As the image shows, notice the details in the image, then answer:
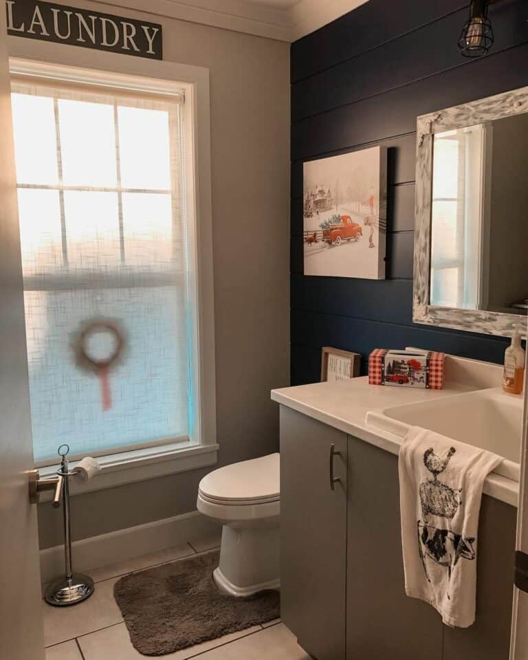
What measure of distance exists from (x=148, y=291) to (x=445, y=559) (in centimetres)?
177

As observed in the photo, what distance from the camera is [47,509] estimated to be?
245 centimetres

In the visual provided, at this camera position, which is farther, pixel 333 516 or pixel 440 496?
pixel 333 516

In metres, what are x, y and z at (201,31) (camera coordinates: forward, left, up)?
(2.56, 0.28, 1.32)

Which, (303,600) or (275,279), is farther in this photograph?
(275,279)

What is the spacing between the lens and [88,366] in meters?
2.53

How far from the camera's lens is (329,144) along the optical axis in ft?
8.50

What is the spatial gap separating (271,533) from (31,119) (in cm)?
193

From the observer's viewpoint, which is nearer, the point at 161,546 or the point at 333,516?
the point at 333,516

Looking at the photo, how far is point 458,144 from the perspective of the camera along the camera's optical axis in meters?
1.96

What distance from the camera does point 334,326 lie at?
104 inches

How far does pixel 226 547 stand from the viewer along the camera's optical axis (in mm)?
2377

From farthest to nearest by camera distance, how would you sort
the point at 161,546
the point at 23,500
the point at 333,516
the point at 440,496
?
the point at 161,546
the point at 333,516
the point at 440,496
the point at 23,500

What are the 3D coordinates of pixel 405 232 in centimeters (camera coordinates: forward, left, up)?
(222, -54, 38)

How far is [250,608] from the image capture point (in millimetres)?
2246

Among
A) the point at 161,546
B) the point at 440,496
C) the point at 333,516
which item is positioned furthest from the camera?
the point at 161,546

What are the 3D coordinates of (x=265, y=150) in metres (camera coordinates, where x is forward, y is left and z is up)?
(2.80, -0.01, 0.87)

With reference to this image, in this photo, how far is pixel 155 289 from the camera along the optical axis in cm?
266

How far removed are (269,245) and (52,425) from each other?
51.5 inches

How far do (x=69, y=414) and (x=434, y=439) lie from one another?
1696 mm

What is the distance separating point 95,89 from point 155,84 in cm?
26

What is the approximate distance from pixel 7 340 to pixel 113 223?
5.52 feet

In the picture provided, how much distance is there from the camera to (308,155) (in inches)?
108
